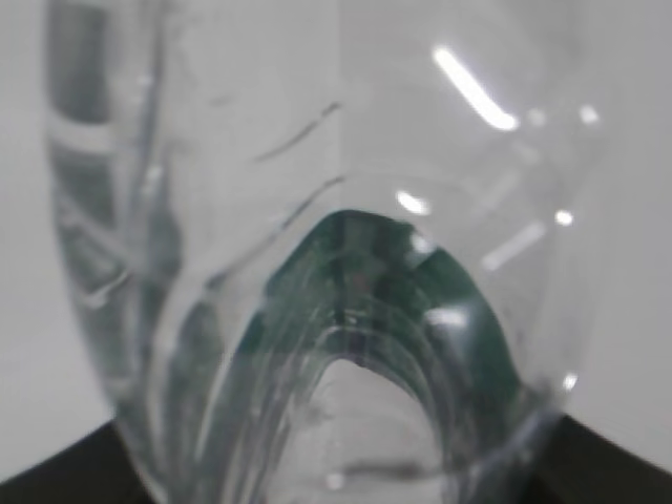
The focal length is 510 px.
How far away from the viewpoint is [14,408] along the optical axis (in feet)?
0.953

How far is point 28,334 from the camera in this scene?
11.52 inches

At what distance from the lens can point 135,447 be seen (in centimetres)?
7.1

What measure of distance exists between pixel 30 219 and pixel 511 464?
0.283m

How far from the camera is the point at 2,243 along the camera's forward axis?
0.861ft

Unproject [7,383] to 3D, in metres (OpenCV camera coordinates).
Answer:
(-0.180, 0.082, 0.283)

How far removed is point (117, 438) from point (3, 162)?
23.2 centimetres

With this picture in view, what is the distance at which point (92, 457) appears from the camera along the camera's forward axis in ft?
0.226

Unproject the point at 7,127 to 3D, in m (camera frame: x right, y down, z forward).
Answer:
(-0.161, -0.051, 0.254)

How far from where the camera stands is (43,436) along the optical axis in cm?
32.0

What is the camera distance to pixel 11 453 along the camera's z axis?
0.294 metres

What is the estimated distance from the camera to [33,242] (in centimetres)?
28.3

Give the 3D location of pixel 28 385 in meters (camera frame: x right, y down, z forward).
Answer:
(-0.178, 0.088, 0.300)

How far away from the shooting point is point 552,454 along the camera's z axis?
70 millimetres

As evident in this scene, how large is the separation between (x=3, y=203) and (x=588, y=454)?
279 mm
